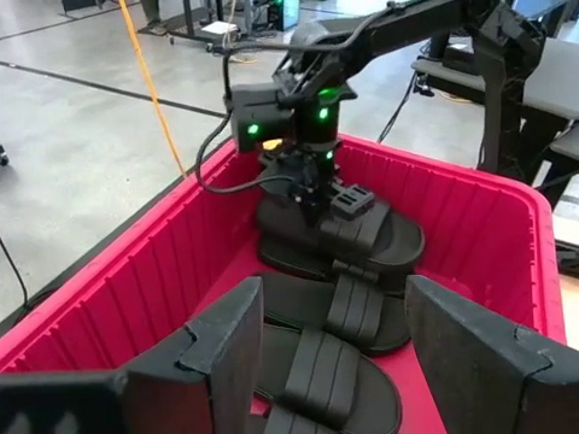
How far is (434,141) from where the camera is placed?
8.979ft

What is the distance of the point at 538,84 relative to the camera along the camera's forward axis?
0.990 metres

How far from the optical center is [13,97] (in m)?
3.224

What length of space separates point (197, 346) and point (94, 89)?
151.45 inches

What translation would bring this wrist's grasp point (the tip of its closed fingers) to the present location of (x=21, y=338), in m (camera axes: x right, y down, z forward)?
(-0.233, 0.079, 0.212)

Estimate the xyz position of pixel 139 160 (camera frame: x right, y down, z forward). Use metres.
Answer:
(-0.967, -0.361, 2.538)

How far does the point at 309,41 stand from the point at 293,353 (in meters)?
0.373

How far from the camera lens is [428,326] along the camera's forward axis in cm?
8.9

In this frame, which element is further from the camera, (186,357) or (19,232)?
(19,232)

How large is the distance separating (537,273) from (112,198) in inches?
87.82

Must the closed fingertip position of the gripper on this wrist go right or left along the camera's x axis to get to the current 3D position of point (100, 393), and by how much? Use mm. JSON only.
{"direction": "left", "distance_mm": 30}

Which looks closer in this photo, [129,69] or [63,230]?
[63,230]

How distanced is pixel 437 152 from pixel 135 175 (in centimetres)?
197.0

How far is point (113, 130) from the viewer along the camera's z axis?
2.821 meters

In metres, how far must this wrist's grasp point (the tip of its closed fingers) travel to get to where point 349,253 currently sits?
0.456

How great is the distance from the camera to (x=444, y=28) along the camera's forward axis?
43.8cm

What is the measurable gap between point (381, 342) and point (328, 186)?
0.754 ft

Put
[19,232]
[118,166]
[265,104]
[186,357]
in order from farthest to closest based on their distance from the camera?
[118,166]
[19,232]
[265,104]
[186,357]

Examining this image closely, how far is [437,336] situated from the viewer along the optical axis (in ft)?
0.280

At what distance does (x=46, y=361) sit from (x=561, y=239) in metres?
0.825

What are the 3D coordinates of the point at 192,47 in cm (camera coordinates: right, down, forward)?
(-104.0, -181.7, 421.4)

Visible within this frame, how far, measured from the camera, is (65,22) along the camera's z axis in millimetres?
4879

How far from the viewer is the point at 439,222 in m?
0.591

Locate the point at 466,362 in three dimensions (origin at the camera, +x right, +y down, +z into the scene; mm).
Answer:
(34, 28, 74)

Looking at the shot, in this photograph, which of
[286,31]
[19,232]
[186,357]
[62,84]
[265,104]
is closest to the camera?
[186,357]

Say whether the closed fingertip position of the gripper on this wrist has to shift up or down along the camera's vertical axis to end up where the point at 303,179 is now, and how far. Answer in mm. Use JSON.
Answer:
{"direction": "up", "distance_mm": 67}

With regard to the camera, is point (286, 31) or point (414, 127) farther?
point (286, 31)
